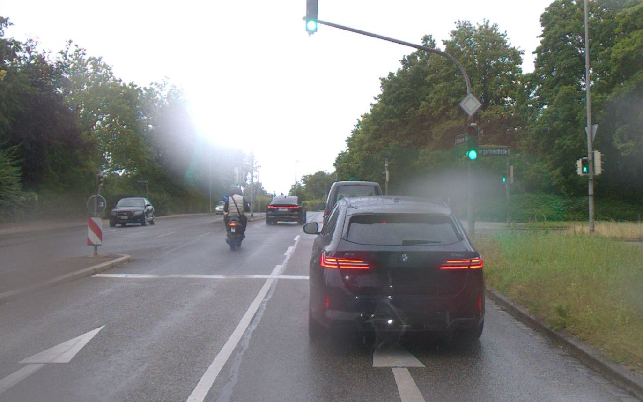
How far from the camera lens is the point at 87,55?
2886 inches

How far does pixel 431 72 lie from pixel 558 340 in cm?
5815

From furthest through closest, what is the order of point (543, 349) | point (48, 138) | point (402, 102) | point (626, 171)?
1. point (402, 102)
2. point (626, 171)
3. point (48, 138)
4. point (543, 349)

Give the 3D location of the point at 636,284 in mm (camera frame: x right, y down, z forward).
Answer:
(3689, 936, 8718)

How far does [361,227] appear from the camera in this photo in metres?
7.29

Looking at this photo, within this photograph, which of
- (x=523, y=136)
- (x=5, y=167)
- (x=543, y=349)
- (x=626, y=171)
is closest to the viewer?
(x=543, y=349)

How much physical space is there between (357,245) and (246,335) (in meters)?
2.06

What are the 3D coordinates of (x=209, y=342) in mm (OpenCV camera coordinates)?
(-1173, 1415, 8035)

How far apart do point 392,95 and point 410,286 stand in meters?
58.6

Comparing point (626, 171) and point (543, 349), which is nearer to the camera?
point (543, 349)

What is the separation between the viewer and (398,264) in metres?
7.20

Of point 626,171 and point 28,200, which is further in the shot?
point 626,171

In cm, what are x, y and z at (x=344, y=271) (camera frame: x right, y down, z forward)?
(22, 64, 723)

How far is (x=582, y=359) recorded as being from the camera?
7237mm

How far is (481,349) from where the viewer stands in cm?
722

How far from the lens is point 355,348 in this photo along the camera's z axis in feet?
23.4

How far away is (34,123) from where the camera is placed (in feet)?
121

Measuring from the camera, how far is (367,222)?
725 cm

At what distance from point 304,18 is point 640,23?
102 ft

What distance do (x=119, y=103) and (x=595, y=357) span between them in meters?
66.2

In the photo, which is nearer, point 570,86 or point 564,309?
point 564,309

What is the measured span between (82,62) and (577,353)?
216 feet

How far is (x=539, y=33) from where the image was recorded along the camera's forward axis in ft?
168
